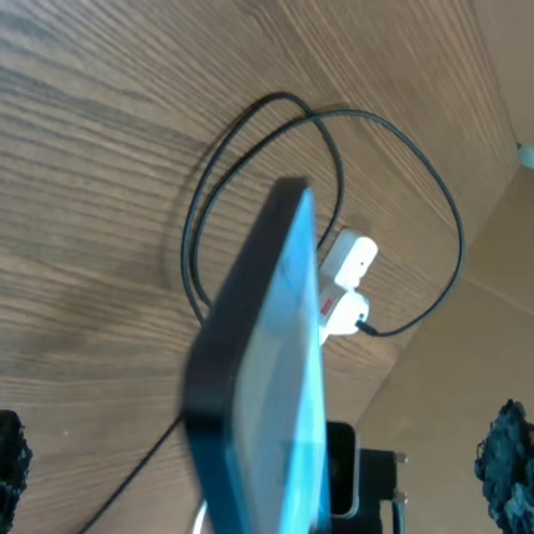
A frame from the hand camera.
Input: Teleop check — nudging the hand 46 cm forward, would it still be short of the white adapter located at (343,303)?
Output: Nope.
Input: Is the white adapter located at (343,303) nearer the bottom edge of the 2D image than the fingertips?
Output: Nope.
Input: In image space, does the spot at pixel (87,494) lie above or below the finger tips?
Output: Below.
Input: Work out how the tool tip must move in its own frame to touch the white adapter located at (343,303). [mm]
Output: right 82, down 182, forward 364
